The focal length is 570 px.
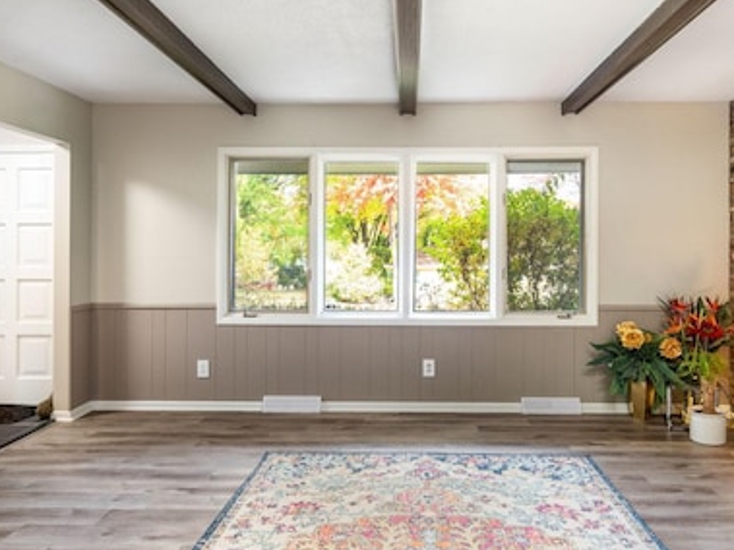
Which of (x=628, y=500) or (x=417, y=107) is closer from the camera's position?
(x=628, y=500)

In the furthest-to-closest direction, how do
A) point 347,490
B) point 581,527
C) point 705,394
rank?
1. point 705,394
2. point 347,490
3. point 581,527

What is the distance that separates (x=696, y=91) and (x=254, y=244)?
3.66 metres

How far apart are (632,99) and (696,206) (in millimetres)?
999

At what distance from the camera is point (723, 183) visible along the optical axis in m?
4.33

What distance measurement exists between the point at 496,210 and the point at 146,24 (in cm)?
285

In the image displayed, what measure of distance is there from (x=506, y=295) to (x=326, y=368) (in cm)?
159

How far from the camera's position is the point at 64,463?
12.0 ft

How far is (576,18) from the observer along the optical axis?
9.18 feet

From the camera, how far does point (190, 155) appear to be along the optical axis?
4720mm

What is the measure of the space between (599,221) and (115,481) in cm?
380

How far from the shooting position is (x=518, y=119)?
4.48 metres

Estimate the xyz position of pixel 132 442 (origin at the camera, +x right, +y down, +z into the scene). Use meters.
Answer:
(-1.56, 1.12, 4.01)

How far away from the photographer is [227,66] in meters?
3.72

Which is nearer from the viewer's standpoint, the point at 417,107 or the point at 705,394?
the point at 705,394

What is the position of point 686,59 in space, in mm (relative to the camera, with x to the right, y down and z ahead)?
(1987, -1341, 3330)

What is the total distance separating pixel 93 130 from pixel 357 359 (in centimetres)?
285

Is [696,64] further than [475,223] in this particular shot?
No

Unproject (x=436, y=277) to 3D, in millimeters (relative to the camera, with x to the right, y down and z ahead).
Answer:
(592, 18, 4693)

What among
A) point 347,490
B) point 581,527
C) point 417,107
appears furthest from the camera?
point 417,107

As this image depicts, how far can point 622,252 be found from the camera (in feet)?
14.6

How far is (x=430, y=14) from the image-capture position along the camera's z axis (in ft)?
9.14

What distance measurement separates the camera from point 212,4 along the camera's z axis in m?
2.79
